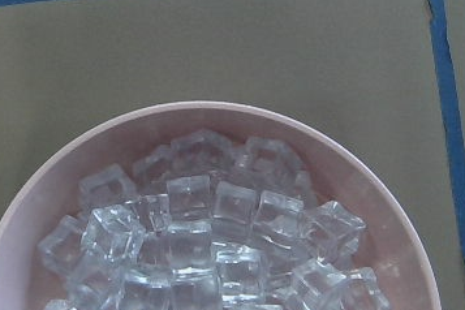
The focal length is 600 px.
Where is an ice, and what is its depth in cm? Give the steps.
Pixel: (59, 248)
Edges: (46, 266), (83, 226)
Size in pixels = √((83 − 46)² + (266 − 226)²) = 54 px
Real size ≈ 2.8 cm
Depth = focal length × real size ÷ size in pixels = 600 × 2.8 ÷ 54 = 31.1 cm
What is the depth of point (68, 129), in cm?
36.8
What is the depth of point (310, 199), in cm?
30.8
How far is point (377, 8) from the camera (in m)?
0.360
